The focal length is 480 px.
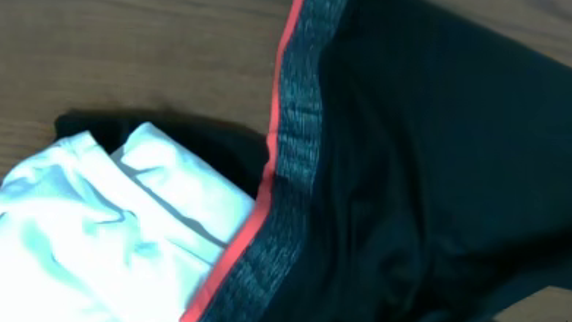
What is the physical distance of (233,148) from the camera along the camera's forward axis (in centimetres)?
40.5

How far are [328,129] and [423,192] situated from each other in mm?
95

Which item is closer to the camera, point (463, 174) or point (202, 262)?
point (202, 262)

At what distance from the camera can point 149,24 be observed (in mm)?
435

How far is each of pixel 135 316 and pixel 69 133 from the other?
0.174 metres

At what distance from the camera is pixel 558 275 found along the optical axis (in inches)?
15.18

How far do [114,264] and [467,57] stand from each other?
1.090 feet

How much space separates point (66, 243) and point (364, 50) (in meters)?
0.286

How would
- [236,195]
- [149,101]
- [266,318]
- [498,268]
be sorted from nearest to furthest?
[266,318] < [236,195] < [498,268] < [149,101]

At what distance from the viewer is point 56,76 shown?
1.405 ft

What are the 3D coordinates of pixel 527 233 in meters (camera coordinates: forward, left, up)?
(0.393, -0.199, -0.060)

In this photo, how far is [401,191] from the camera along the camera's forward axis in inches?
15.69

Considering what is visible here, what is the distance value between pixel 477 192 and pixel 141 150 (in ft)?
0.898

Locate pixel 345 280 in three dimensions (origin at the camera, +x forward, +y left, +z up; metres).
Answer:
(0.384, -0.049, -0.098)

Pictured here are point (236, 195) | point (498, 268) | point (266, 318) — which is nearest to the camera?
point (266, 318)

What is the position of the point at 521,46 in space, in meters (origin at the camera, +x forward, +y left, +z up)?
(0.422, -0.203, 0.098)

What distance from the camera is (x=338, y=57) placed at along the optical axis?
1.380ft

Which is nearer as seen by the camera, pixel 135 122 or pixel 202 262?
pixel 202 262

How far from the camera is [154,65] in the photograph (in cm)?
42.8

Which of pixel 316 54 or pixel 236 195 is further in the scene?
pixel 316 54

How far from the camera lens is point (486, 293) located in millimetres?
383

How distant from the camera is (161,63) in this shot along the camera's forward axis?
1.404 feet

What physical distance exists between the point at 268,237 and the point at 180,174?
79mm
